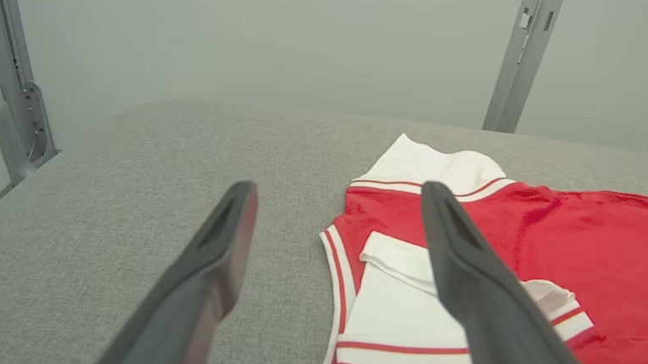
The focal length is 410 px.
Between the point at column 209, row 283 and the garment at column 629, row 320, the one that lies farther from the camera is the garment at column 629, row 320.
Between the point at column 220, row 276 and the point at column 107, row 286, the one that lies farther from the camera is the point at column 107, row 286.
Between the point at column 553, row 344 and the point at column 112, row 213, the one that lies farther from the camera is the point at column 112, row 213.
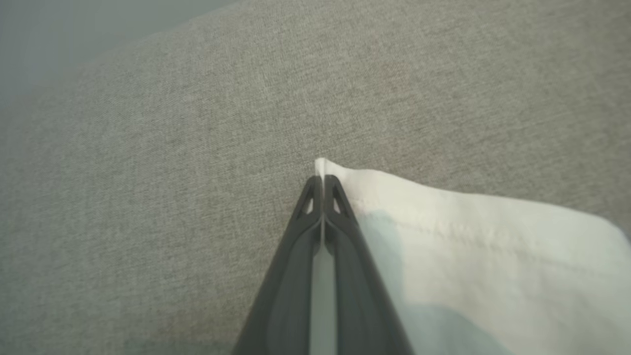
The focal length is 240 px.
Between the point at column 205, row 157 and the white sleeve at column 468, row 246, the one that lies farther from the camera is the point at column 205, row 157.
Between the point at column 205, row 258 and the point at column 82, row 140, the one that lies farther from the camera is the point at column 82, row 140.
Between the point at column 199, row 48 and the point at column 84, row 214, the one that lies farther from the camera is the point at column 199, row 48.
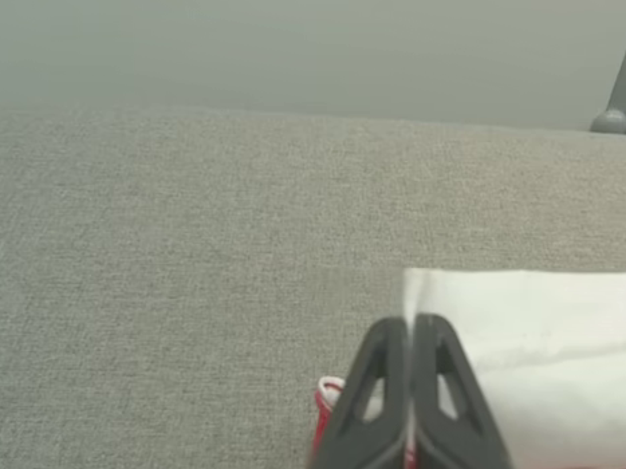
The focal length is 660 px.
Between the point at column 142, row 342 and the point at column 172, row 22, the one that lies farther from the camera is the point at column 172, row 22.
Between the point at column 170, row 437 and the point at column 456, row 71, the one that lies farther from the camera is the point at column 456, row 71.
Between the point at column 97, row 408 and the point at column 176, row 118, the one that lies farther from the camera is the point at column 176, row 118.
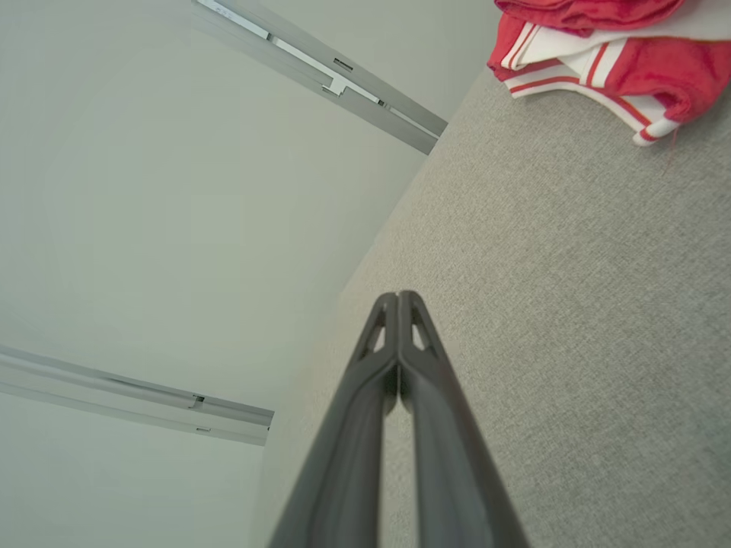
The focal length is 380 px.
Between the garment at column 606, row 52 and the point at column 710, row 304, the one that lies farther from the camera is the garment at column 606, row 52.
Between the point at column 330, row 350 and the point at column 603, row 421, the one that lies farther from the camera is the point at column 330, row 350.
Between the point at column 202, row 347 and the point at column 565, row 153, the one that lies farther from the camera is the point at column 202, row 347.
